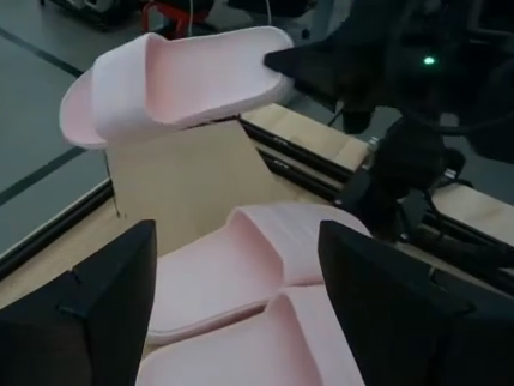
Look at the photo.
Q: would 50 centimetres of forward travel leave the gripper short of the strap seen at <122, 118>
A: No
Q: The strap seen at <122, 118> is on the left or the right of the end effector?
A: Left
